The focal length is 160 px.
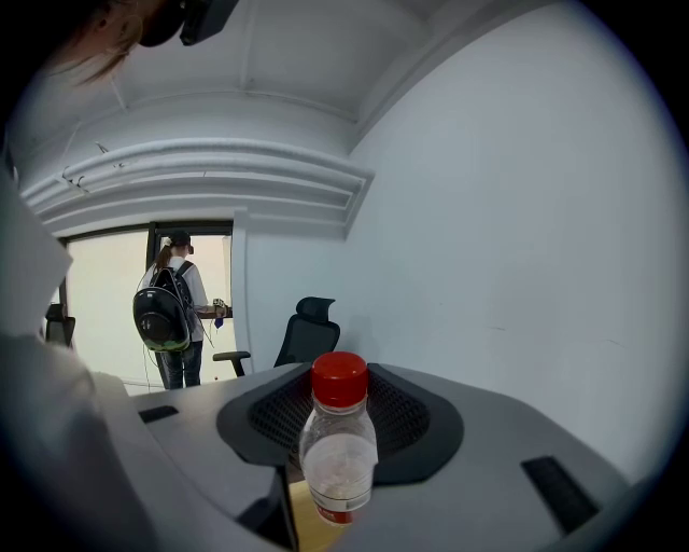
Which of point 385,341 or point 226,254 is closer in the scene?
point 385,341

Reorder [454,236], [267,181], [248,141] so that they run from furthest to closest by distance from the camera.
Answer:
[267,181]
[248,141]
[454,236]

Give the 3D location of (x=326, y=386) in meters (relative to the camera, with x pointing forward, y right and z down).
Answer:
(0.091, -0.008, 0.063)

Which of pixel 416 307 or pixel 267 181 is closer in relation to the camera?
pixel 416 307

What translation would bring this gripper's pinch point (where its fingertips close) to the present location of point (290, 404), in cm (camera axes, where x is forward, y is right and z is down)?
(-3.1, -2.0, 1.3)

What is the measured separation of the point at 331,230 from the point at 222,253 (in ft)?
3.785

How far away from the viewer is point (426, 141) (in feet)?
2.337

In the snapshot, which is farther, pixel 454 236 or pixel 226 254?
pixel 226 254

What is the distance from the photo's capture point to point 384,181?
3.547 ft

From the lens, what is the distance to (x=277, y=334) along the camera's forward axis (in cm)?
142.2

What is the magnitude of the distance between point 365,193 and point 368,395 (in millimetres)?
1509

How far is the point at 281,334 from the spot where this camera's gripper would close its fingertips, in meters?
1.493

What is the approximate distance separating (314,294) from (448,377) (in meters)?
1.246

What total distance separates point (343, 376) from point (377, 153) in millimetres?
1573

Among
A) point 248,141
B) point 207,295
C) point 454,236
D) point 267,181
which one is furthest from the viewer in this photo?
point 207,295

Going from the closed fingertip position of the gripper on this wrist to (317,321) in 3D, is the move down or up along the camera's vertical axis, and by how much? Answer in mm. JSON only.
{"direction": "down", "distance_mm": 206}

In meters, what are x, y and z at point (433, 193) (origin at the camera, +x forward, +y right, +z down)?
(0.740, 0.505, -0.484)

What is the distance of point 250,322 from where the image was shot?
1323mm

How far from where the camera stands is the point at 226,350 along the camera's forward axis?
1.474 meters

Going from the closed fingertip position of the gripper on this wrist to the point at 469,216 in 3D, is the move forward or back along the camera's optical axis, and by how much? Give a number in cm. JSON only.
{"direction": "forward", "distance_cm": 47.5}

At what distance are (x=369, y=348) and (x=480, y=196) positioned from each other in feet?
4.089

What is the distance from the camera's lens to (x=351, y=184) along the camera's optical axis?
4.463 ft

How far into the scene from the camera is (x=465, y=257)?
619 millimetres

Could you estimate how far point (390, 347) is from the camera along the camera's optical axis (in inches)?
42.30

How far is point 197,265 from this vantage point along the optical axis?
1.358 metres

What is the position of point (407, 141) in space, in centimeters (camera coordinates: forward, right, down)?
(83.7, 45.4, -94.4)

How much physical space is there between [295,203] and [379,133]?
38.94 inches
